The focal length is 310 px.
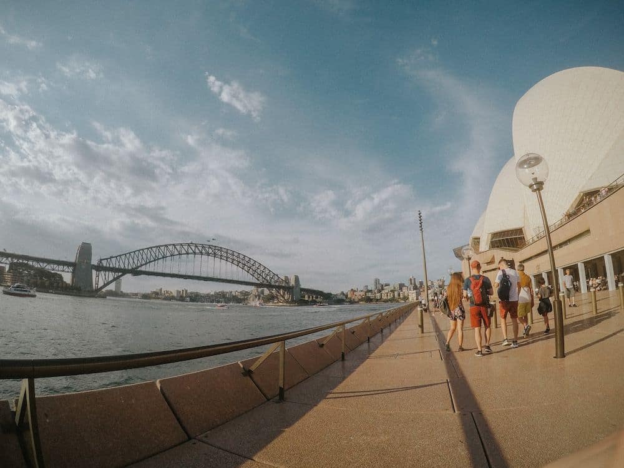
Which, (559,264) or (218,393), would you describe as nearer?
(218,393)

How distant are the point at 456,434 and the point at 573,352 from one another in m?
3.96

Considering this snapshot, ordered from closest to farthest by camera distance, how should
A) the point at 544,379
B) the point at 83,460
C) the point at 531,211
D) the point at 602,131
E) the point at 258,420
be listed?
the point at 83,460, the point at 258,420, the point at 544,379, the point at 602,131, the point at 531,211

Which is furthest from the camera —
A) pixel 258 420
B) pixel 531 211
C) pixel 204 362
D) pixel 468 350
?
pixel 531 211

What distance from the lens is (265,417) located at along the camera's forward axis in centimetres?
322

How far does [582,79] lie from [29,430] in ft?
173

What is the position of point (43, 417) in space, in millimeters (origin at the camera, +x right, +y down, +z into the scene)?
(-1835, 1254, 2148)

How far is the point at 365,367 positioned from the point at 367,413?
2.43 metres

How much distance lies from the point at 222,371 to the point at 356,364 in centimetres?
315

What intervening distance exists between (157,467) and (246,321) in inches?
1584

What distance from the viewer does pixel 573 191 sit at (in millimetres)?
35250

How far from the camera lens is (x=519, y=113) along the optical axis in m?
44.0

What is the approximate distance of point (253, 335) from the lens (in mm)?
24016

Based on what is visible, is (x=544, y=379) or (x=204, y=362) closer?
(x=544, y=379)

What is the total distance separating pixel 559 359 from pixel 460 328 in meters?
1.79

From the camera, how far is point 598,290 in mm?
21953

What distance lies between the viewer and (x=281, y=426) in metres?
2.96

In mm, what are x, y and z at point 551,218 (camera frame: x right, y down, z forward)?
(29795, -1976, 38969)

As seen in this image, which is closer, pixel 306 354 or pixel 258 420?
pixel 258 420

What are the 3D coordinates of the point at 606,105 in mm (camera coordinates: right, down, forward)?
(32034, -13932, 34094)

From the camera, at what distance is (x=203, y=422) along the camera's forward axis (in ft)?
9.61

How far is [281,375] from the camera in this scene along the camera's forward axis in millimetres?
3883

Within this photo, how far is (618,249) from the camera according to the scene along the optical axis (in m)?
18.4
